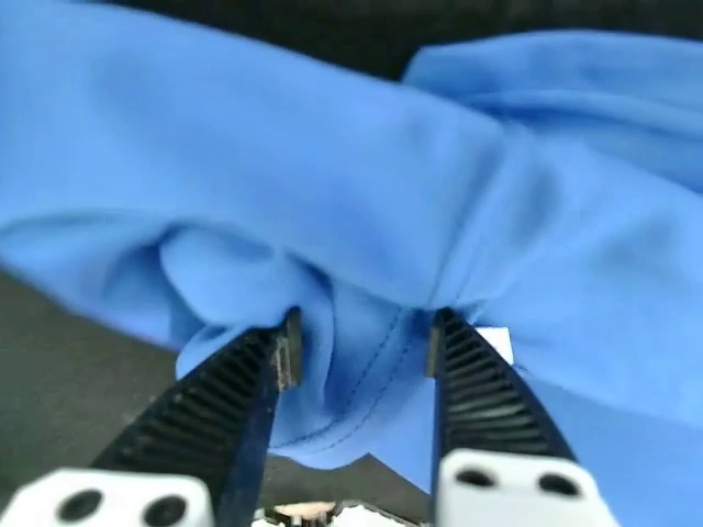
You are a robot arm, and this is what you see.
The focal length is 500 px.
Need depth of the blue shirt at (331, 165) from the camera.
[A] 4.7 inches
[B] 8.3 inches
[A]
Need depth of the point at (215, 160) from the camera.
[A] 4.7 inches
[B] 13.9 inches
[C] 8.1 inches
[A]
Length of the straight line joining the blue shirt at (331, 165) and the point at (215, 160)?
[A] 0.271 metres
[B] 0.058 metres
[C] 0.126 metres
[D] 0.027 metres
[D]
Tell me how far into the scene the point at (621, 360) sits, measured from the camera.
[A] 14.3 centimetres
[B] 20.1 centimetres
[A]
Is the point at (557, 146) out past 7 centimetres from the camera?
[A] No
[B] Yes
[B]
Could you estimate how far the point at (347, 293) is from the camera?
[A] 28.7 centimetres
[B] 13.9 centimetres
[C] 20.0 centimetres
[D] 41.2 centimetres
[B]
